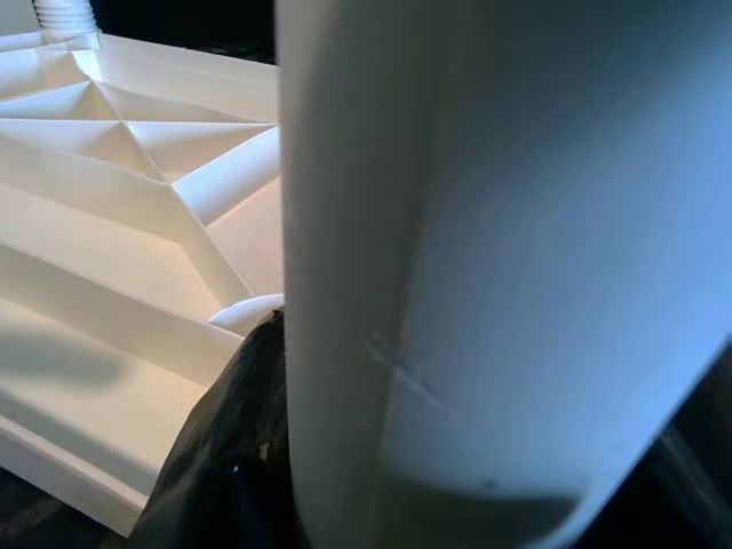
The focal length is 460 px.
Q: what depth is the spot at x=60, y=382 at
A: Roughly 13.9 cm
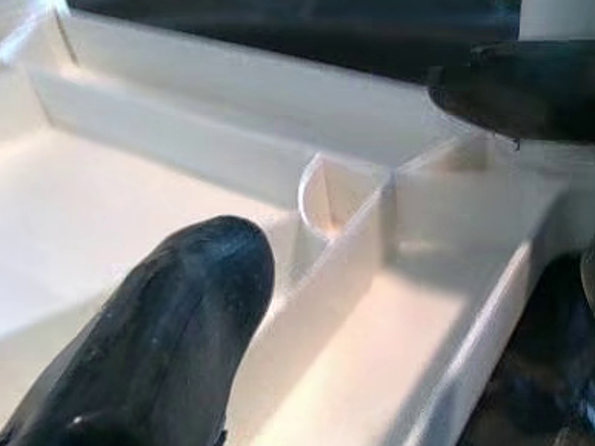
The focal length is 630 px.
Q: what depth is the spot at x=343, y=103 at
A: Roughly 25.5 cm
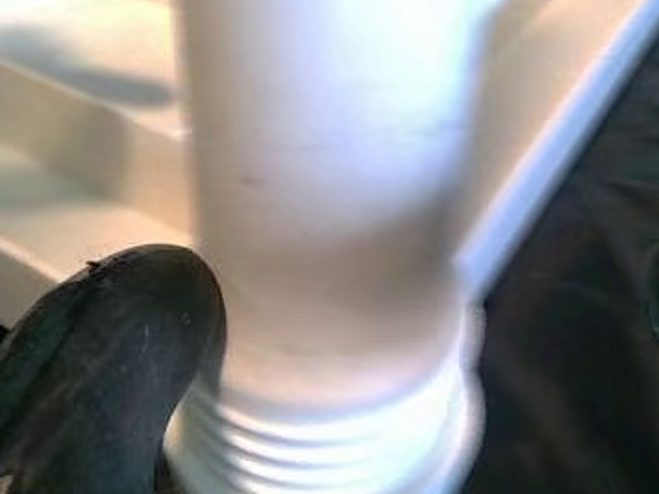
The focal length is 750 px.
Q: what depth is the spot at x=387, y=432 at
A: Roughly 10.6 cm
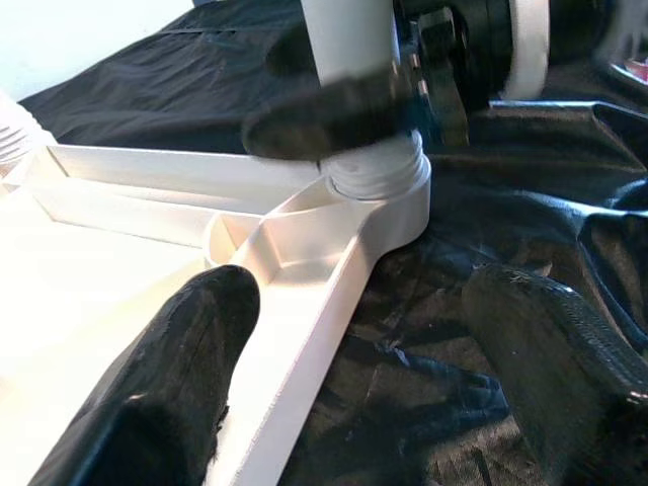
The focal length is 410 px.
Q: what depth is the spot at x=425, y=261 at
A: Roughly 20.9 cm
